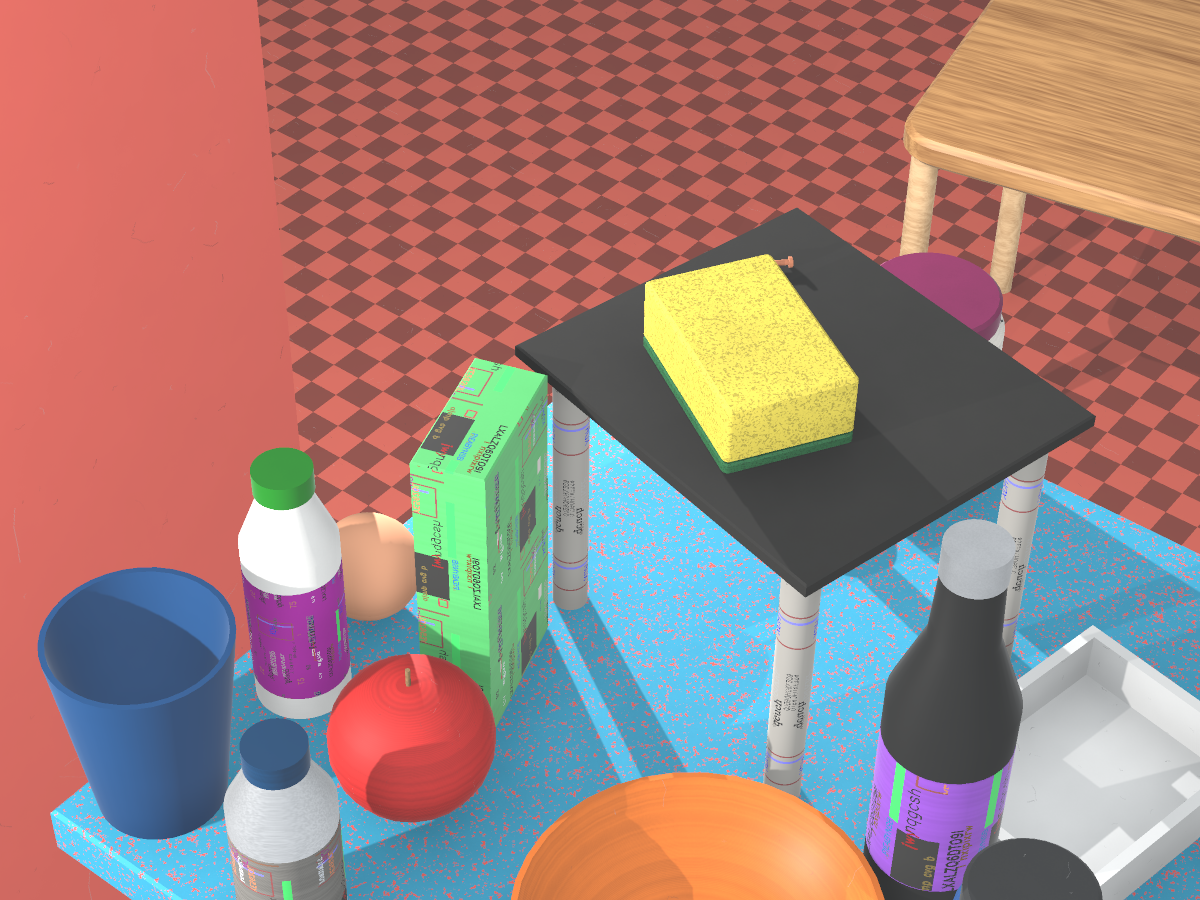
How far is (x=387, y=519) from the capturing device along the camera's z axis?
4.117 ft

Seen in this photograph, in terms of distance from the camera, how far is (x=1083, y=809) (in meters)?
1.18

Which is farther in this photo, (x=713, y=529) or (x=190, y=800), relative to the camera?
(x=713, y=529)

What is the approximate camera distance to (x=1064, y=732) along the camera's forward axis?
3.993 ft

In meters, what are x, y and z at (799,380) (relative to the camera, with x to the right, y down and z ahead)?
(0.091, -0.032, 1.098)

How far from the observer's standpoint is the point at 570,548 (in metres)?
1.25

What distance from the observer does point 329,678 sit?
3.970 feet

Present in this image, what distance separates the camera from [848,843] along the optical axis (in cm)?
111.3

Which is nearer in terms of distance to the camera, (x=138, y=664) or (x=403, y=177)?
(x=138, y=664)

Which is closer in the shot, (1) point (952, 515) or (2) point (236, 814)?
(2) point (236, 814)

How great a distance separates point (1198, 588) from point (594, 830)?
14.96 inches

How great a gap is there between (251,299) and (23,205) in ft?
0.85

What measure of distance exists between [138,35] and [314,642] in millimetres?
512

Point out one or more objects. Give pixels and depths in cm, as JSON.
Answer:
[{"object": "bottle", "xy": [293, 589], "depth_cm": 116.0}, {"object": "ball", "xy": [376, 565], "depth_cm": 123.6}]

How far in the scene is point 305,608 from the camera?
1.17m

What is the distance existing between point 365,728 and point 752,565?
0.889ft

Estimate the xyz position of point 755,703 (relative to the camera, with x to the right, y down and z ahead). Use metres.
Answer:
(0.080, 0.130, 1.233)

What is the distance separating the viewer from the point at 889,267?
129.8cm
